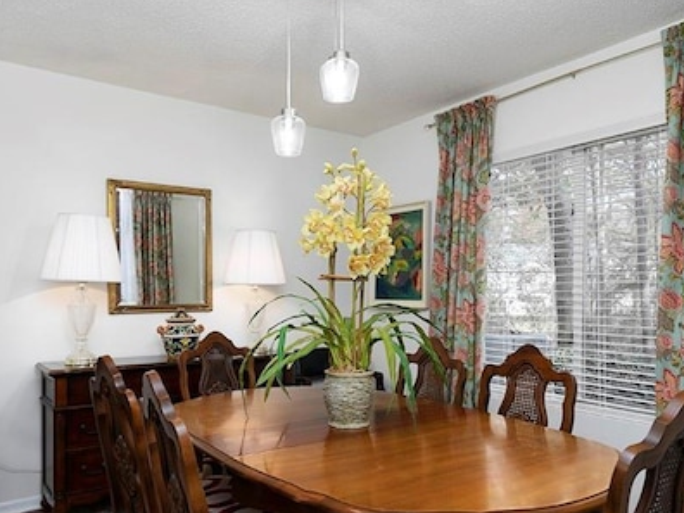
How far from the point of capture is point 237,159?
162 inches

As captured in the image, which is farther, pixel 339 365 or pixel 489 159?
pixel 489 159

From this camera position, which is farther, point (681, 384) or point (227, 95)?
point (227, 95)

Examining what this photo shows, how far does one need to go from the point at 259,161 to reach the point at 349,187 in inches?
94.8

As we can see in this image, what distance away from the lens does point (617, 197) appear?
3093 mm

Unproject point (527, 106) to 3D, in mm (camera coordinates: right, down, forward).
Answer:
(1090, -877, 3544)

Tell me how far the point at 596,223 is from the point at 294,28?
1862mm

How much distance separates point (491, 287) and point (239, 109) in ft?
6.87

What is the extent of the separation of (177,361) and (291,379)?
0.87m

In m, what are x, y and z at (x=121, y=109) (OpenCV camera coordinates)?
(-1.37, -0.90, 3.64)

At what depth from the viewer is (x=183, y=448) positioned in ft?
4.21

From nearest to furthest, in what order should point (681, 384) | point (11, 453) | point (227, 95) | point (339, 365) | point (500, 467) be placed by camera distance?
1. point (500, 467)
2. point (339, 365)
3. point (681, 384)
4. point (11, 453)
5. point (227, 95)

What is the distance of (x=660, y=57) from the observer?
2.91 meters

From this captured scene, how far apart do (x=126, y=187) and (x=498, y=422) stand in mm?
2636

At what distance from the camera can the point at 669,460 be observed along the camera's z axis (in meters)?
1.17

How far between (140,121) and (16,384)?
68.9 inches

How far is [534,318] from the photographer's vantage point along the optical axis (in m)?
3.45

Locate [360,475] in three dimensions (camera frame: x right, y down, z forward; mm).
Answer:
(46, 567, 1469)

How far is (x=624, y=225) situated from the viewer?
9.99ft

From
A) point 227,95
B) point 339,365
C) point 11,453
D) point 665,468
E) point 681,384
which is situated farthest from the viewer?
point 227,95

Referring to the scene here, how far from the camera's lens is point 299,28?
2862mm

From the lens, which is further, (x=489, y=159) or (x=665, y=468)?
(x=489, y=159)

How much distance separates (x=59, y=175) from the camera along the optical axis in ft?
11.1
